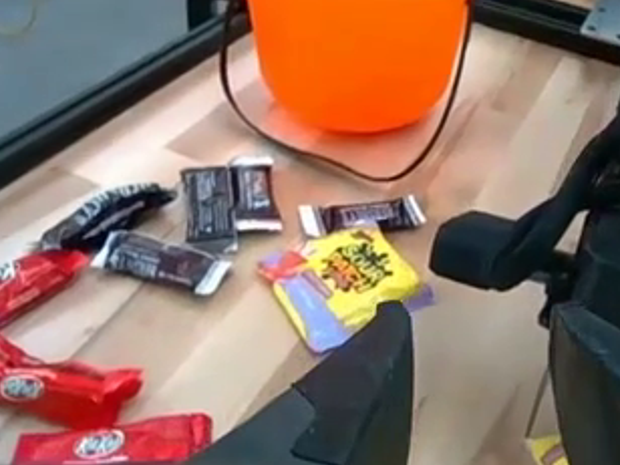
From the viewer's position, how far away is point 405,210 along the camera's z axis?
0.436m

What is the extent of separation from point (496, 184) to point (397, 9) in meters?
0.145

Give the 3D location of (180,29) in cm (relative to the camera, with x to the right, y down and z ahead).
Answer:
(-46.1, -74.6, 248.8)

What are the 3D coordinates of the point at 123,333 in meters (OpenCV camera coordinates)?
(-0.096, 0.053, 0.370)

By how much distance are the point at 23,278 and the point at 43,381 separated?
0.073 m

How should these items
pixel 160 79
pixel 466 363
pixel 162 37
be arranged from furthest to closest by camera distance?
pixel 162 37 → pixel 160 79 → pixel 466 363

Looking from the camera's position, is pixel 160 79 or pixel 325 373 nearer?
pixel 325 373

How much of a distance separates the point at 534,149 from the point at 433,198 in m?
0.108

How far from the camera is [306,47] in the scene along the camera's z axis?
1.472ft

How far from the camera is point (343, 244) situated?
1.337 feet

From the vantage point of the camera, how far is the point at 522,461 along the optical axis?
1.007ft

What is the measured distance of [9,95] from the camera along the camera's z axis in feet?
7.037

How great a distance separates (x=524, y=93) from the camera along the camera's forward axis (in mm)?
562

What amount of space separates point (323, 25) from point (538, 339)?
24.2 centimetres

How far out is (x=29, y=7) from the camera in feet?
8.485

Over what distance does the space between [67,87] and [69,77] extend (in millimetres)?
60

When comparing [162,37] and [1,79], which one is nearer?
[1,79]

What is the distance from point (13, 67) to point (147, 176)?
6.693 feet

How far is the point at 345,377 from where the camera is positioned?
78 millimetres

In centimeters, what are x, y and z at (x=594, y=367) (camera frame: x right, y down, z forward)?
(3.6, 1.7, 7.9)

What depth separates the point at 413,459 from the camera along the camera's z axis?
311mm

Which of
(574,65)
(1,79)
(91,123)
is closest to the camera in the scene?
(91,123)

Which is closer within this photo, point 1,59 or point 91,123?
point 91,123
